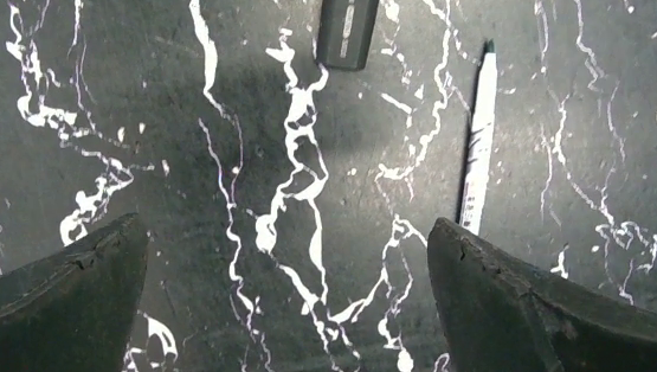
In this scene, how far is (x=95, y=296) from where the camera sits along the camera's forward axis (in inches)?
4.30

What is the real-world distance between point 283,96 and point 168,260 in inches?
4.35

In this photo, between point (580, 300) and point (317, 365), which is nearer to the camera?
point (580, 300)

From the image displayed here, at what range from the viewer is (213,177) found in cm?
26.7

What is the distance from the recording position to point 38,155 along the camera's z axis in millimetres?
261

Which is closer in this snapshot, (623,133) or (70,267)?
(70,267)

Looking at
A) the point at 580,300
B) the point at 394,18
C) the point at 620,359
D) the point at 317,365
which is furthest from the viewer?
the point at 317,365

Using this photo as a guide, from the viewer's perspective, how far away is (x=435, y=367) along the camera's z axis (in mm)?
302

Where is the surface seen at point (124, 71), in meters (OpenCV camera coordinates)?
(-0.103, -0.058, 0.250)

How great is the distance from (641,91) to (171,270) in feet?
0.85

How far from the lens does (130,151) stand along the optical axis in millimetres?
262

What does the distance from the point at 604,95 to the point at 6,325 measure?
27.1cm

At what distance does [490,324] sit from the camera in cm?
10.6

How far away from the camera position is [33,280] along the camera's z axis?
0.09m

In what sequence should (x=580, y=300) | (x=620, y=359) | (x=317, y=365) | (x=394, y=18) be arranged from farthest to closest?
(x=317, y=365)
(x=394, y=18)
(x=580, y=300)
(x=620, y=359)

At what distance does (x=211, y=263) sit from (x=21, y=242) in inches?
4.21

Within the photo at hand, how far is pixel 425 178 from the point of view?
0.27 metres

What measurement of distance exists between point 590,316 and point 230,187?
0.21 meters

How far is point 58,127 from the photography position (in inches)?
10.12

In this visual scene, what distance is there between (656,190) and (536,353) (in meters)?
0.23

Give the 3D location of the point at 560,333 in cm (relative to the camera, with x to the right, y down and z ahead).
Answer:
(3.5, 2.2, 8.0)

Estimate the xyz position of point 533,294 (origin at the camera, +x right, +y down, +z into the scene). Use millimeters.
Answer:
(36, 19, 92)

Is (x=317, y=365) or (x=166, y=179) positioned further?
(x=317, y=365)
